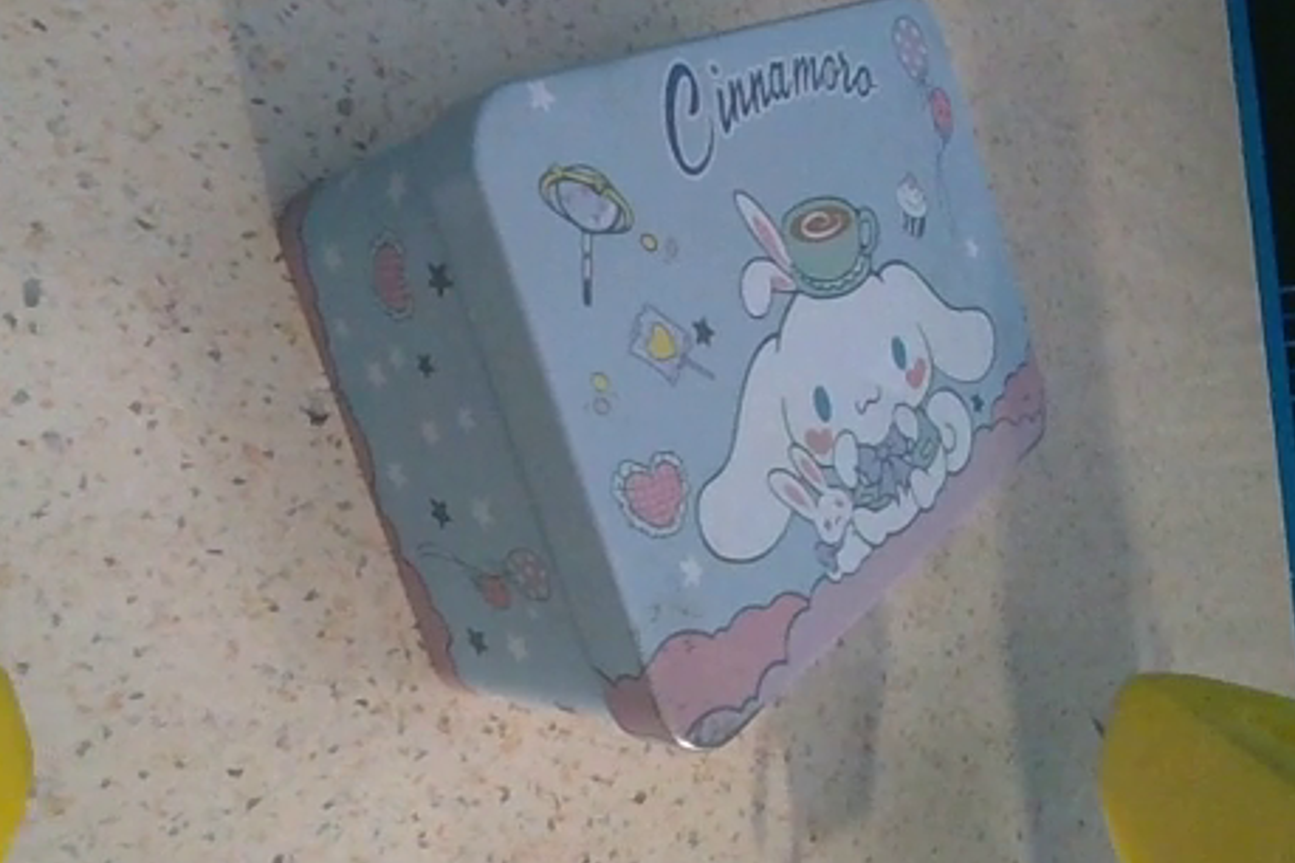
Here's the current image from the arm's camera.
(1) Suppose the image were accidentally flipped top-to-bottom. On which side of centre would the blue strip then be, right or left? Return JSON.
Solution: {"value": "right"}
(2) Should a rope on the blue strip be pulled leftwards to centre it in the frame? Return JSON.
Solution: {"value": "yes"}
